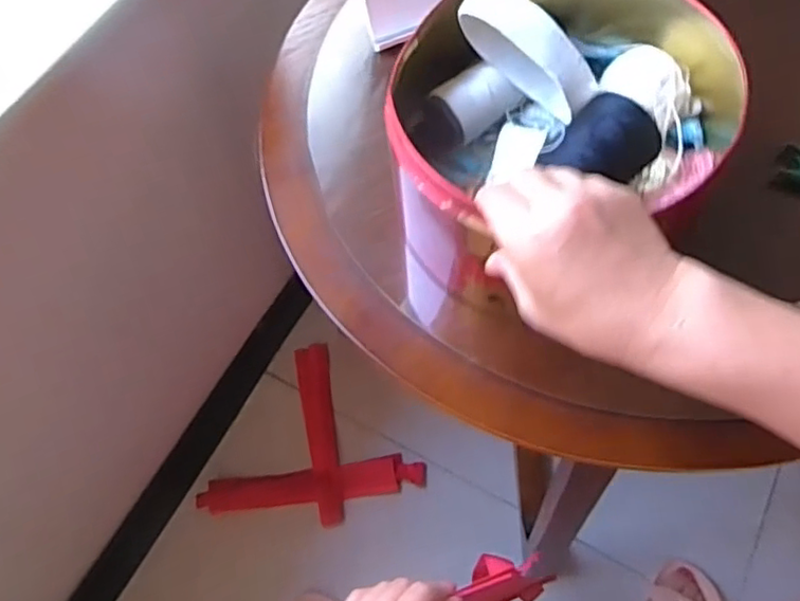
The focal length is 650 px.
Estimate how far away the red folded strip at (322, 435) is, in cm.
101.1
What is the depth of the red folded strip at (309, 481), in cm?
97.4
